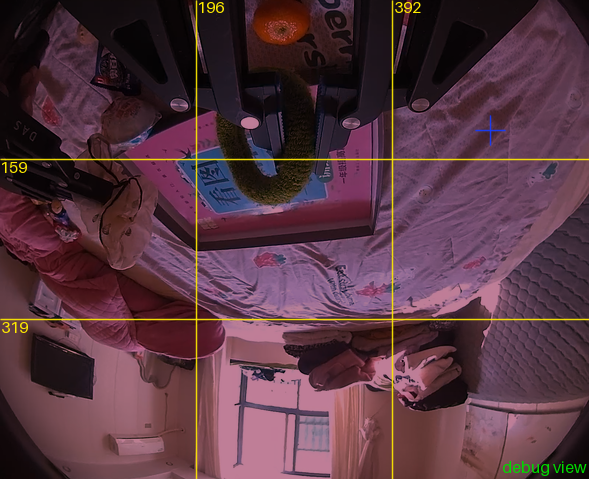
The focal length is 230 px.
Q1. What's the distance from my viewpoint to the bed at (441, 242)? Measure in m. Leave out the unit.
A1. 0.365

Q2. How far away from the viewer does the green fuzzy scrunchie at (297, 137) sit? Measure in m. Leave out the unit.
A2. 0.095

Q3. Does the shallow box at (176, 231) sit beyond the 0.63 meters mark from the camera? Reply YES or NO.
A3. NO

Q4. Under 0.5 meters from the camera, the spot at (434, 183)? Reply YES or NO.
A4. YES

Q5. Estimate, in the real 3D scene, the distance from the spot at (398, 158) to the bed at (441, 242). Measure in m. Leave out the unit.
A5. 0.228

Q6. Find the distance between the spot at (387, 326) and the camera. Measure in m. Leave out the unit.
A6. 1.020

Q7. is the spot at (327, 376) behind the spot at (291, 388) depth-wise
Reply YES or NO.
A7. NO

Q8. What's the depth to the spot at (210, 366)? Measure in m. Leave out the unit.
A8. 2.372

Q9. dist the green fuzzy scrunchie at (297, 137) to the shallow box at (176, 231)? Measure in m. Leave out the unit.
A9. 0.312

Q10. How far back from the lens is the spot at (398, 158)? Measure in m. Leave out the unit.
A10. 0.236

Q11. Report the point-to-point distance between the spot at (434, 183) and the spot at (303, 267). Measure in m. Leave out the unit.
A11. 0.307

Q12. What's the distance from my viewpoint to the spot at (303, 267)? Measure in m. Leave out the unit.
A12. 0.470

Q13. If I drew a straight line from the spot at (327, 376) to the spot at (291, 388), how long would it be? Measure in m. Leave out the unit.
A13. 2.462

